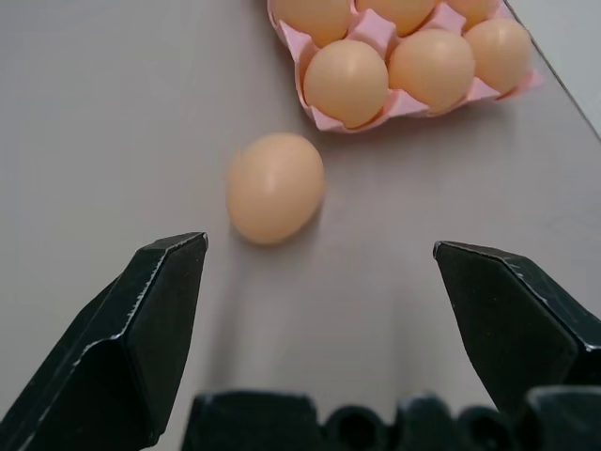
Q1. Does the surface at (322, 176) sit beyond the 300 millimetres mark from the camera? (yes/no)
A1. No.

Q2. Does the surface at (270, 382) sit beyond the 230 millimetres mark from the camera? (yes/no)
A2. No.

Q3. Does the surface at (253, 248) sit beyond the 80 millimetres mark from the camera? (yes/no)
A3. Yes.

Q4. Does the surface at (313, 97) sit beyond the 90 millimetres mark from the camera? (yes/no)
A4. Yes.

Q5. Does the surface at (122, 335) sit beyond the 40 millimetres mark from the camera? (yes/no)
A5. Yes.

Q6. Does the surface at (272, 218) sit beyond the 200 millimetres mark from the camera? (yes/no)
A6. No.

